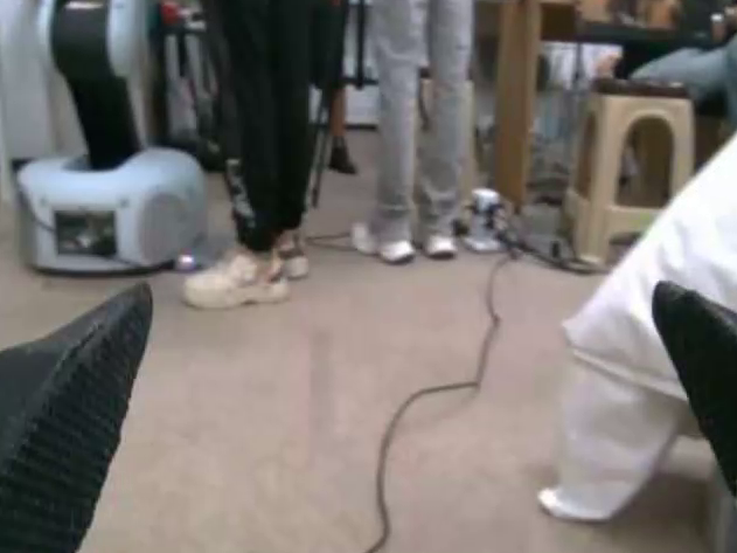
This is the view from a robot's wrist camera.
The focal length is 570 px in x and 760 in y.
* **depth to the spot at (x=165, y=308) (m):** 1.52
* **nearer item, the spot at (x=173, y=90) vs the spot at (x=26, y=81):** spot at (x=26, y=81)
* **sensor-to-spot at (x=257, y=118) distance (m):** 1.50
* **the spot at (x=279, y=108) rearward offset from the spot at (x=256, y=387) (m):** 0.38
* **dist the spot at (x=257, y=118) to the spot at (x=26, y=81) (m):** 1.88
